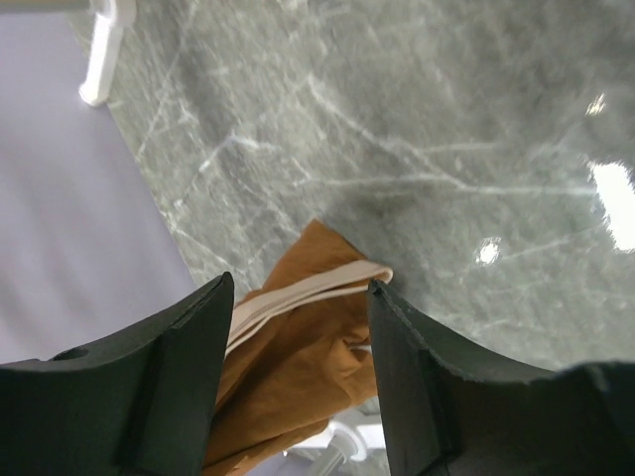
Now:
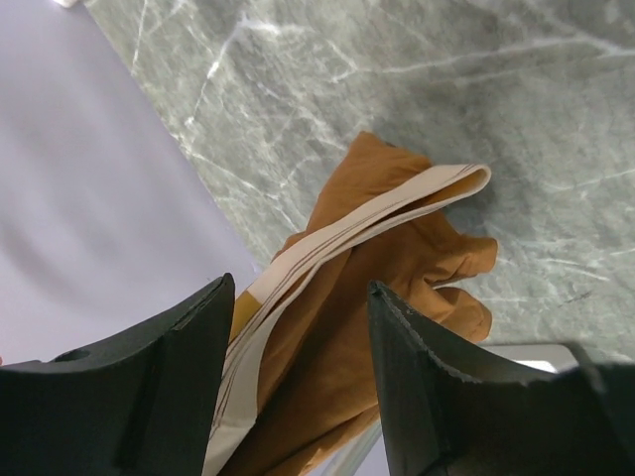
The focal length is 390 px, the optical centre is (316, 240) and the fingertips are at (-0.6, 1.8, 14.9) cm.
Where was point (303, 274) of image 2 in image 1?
[257, 321]
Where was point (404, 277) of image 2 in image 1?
[328, 336]
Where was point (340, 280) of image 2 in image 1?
[281, 331]
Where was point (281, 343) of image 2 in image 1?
[230, 369]
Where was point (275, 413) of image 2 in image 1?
[219, 424]
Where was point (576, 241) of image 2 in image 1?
[461, 315]
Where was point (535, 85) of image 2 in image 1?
[423, 202]
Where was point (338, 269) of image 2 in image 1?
[281, 323]
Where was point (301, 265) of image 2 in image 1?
[256, 315]
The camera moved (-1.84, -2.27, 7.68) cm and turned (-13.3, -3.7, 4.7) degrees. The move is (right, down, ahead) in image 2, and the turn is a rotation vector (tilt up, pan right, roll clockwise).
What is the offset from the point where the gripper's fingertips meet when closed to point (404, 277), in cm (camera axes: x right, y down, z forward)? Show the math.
Match in image 1: (328, 336)
Lens distortion: small
Corrected for the turn = (328, 336) rotated by (13.3, 3.7, -4.7) degrees = (357, 242)
Shift in x = 357 - 404 = -47 px
Pixels from centre = 357 - 316 = 41 px
Depth = (focal length · move right - pixels from centre · move ahead) / shift = (390 · (-1.84) - 41 · 7.68) / (-47) = (-717.6 - 314.88) / (-47) = -1032.48 / (-47) = 22.0 cm
Right of the camera = (x - centre x) · depth / focal length = (404 - 316) · 22.0 / 390 = 5.0 cm
Down from the camera = (y - centre y) · depth / focal length = (277 - 240) · 22.0 / 390 = 2.1 cm
From the fingertips = (right, down, depth) - fingertips = (5.0, 2.1, 22.0) - (-0.6, 1.8, 14.9) = (5.6, 0.3, 7.1) cm
Is that point where the fingertips would close? no
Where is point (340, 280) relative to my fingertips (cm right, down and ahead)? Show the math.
Match in image 1: (281, 331)
Lens distortion: small
Corrected for the turn = (281, 331) rotated by (13.3, 3.7, -4.7) degrees = (311, 240)
Shift in y = 240 - 280 = -40 px
Pixels from centre = 240 - 240 = 0 px
Depth = (focal length · move down - pixels from centre · move ahead) / shift = (390 · (-2.27) - 0 · 7.68) / (-40) = (-885.3 - 0) / (-40) = -885.3 / (-40) = 22.1 cm
Right of the camera = (x - centre x) · depth / focal length = (340 - 316) · 22.1 / 390 = 1.4 cm
Down from the camera = (y - centre y) · depth / focal length = (280 - 240) · 22.1 / 390 = 2.3 cm
From the fingertips = (right, down, depth) - fingertips = (1.4, 2.3, 22.1) - (-0.6, 1.8, 14.9) = (2.0, 0.5, 7.2) cm
Is that point where the fingertips would close? no
